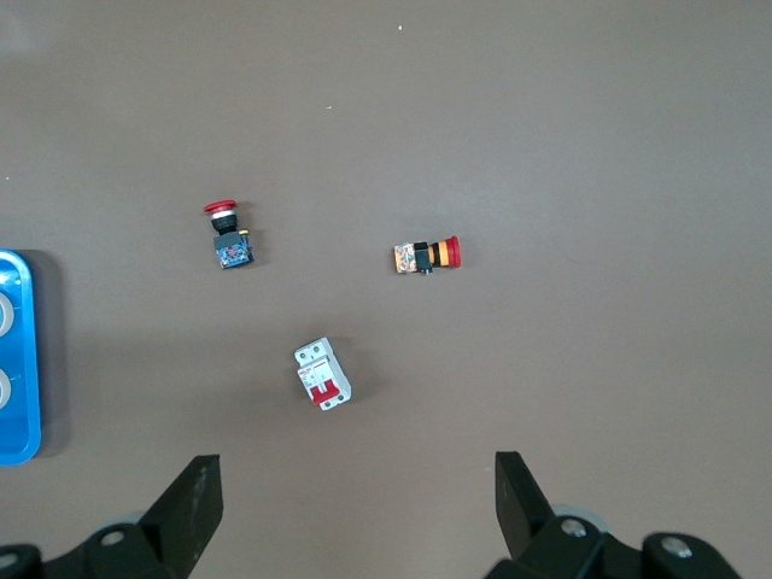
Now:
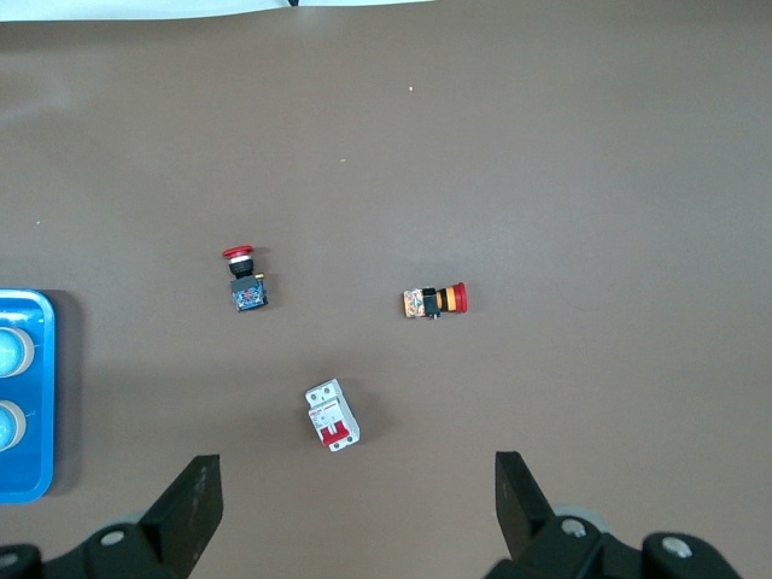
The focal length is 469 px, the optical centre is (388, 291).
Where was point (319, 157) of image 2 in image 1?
[302, 104]
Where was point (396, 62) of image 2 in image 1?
out of view
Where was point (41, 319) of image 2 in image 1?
[18, 280]
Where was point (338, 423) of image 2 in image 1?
[328, 382]
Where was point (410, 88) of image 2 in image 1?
[400, 27]
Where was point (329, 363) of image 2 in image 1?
[319, 321]
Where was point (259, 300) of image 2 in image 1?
[244, 258]
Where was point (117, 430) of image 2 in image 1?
[104, 392]
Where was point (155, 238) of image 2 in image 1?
[132, 193]
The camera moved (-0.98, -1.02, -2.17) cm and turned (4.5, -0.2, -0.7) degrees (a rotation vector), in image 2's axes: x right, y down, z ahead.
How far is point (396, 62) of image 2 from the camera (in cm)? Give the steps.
Same point in image 1: out of view, so can't triangulate
Depth ≈ 60.4 cm
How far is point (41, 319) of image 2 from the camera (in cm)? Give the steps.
Same point in image 1: (18, 280)
Lens distortion: small
With the camera's turn undone = (18, 280) rotated by (-4.5, 0.2, 0.7) degrees = (20, 312)
Disparity in x = 20 − 41 = -21 px
Pixels from centre = 20 − 388 = -368 px
Depth = (focal length × move right − pixels from centre × move ahead) / disparity = (469 × (-0.98) − (-368) × (-2.17)) / (-21) = (-459.62 − 798.56) / (-21) = -1258.18 / (-21) = 59.9 cm
